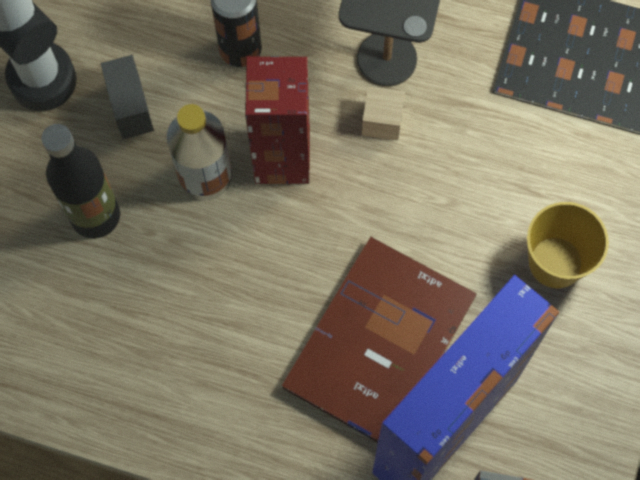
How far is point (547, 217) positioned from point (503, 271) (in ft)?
0.285

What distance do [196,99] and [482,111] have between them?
0.349 m

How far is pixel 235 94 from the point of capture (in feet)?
5.220

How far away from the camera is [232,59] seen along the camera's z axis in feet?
5.185

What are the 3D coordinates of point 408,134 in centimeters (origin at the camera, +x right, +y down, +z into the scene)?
(10.7, -12.7, 157.2)

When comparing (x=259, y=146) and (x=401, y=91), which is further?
(x=401, y=91)

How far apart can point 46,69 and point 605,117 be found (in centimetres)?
66.8

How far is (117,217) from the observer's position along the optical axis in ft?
5.011

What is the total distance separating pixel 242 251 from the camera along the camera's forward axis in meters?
1.525

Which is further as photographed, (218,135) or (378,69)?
(378,69)

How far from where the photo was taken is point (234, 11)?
147.7 centimetres

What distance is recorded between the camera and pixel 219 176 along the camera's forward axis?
1.497m

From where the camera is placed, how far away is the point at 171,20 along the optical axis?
162.4 centimetres

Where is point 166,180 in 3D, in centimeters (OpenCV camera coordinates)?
(-18.3, -7.1, 155.5)

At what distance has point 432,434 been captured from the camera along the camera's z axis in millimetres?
1161

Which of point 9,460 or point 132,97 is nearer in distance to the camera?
point 132,97

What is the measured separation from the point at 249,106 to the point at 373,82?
10.56 inches
